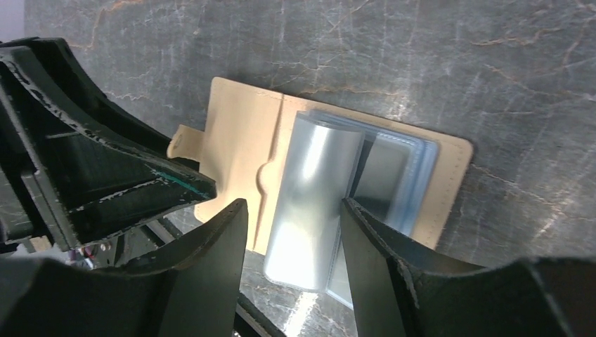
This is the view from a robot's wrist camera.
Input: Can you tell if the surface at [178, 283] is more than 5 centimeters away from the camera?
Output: yes
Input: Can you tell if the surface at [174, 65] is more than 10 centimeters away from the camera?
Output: yes
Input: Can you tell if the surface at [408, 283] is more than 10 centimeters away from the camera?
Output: no
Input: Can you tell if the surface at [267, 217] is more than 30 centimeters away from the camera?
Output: no
